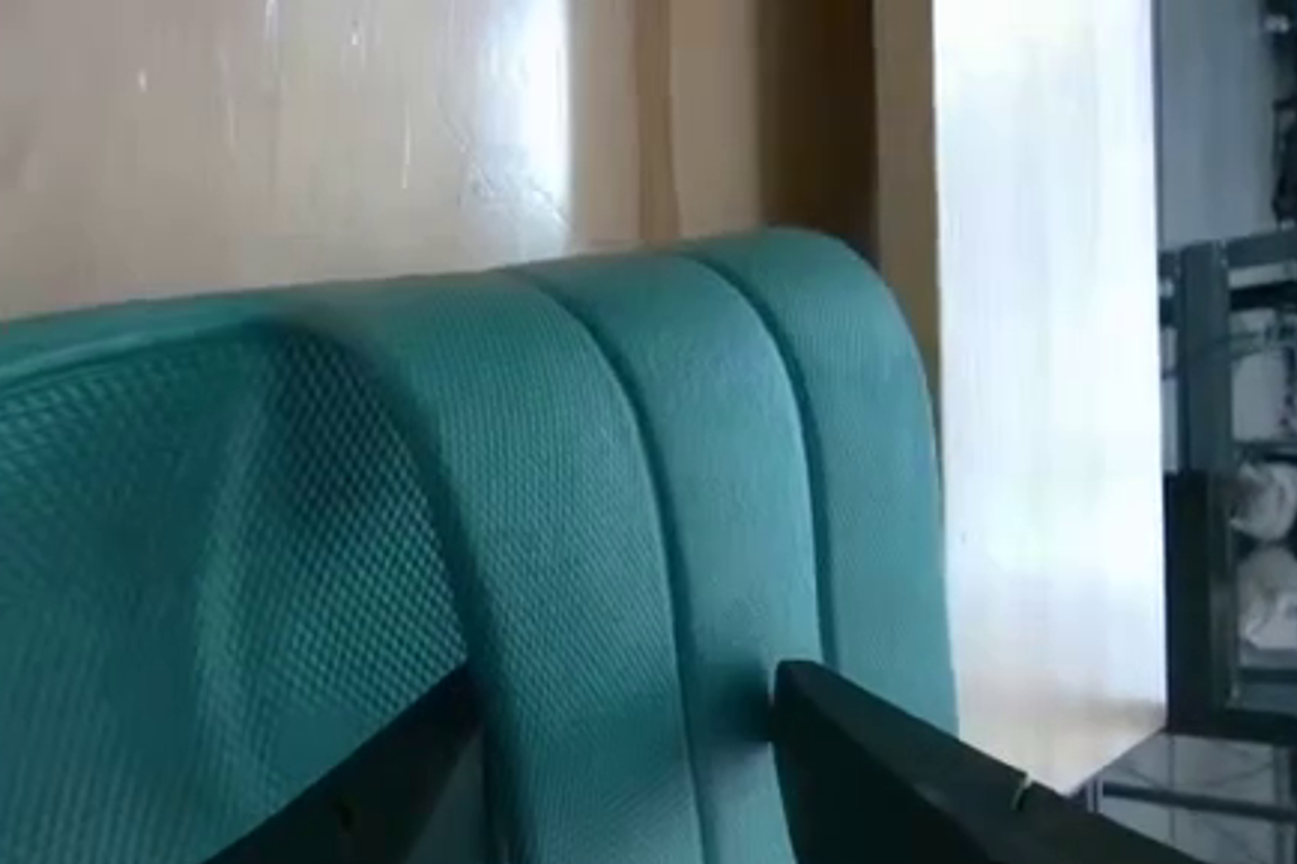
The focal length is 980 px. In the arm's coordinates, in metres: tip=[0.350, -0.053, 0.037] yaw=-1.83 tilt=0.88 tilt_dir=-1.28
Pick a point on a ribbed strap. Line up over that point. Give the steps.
Ribbed strap: at (638, 745)
Spot straight below the gripper: (666, 694)
Gap right in the image: about -0.009 m
Gap up in the image: about -0.004 m
Image right, in the arm's axes = (cos(yaw), sin(yaw)) = (cos(-1.83), sin(-1.83)) = (-0.256, -0.967)
Image up, in the arm's axes = (-sin(yaw), cos(yaw)) = (0.967, -0.256)
Move = gap right * image right + gap up * image up = -0.009 * (-0.256, -0.967) + (-0.004) * (0.967, -0.256) = (-0.002, 0.010) m
Goal = tip + move = (0.350, -0.053) + (-0.002, 0.010) = (0.348, -0.043) m
Length of the move = sqrt((-0.002)^2 + 0.010^2) = 0.010 m
Already lined up (within 0.02 m)? 0.010 < 0.02, so yes
